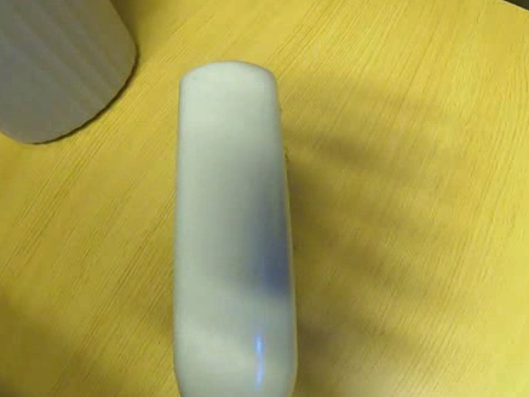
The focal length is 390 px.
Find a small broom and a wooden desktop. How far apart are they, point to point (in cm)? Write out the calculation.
Small broom: at (235, 271), depth ~ 9.2 cm
Wooden desktop: at (443, 271), depth ~ 17.5 cm
Gap in the image plane ~ 10.8 cm
Depth gap = 17.5 - 9.2 = 8.3 cm
Straight-line distance = sqrt(gap in the image plane**2 + depth gap**2) = sqrt(10.8**2 + 8.3**2) = 13.6 cm
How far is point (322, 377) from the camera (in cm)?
18.2
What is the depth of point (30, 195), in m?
0.25
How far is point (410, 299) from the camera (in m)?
0.18
